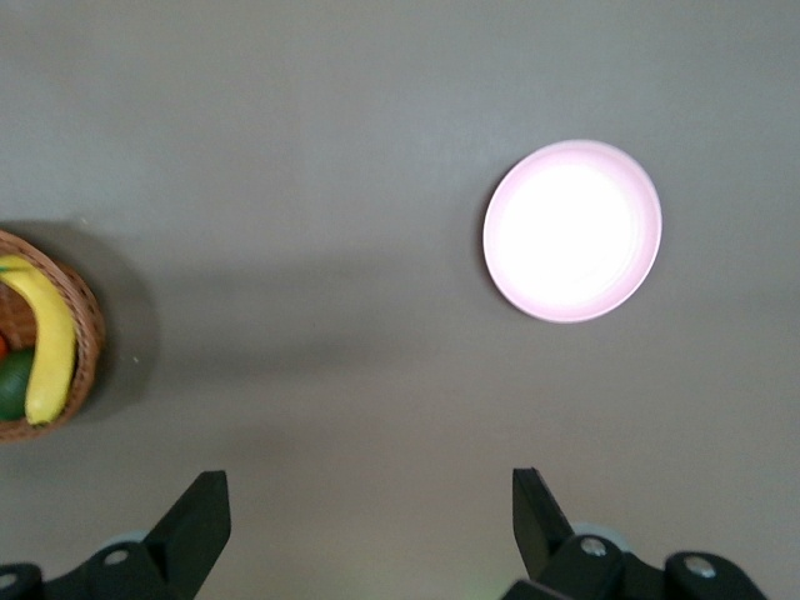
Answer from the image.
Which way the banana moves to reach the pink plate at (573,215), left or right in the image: right.
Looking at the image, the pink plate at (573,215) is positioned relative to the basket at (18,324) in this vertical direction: up.
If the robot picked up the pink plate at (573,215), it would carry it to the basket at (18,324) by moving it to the left in the frame.
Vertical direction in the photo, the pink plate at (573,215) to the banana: down.
